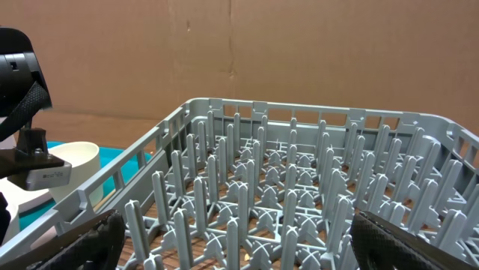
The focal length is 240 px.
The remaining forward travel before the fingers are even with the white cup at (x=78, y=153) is 22.2 cm.
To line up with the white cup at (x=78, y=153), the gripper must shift left.
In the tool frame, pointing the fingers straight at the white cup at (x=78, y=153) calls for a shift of 22.3 cm to the left and 9.3 cm down.
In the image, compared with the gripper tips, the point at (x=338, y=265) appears lower.
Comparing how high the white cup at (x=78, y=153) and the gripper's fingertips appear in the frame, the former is higher.
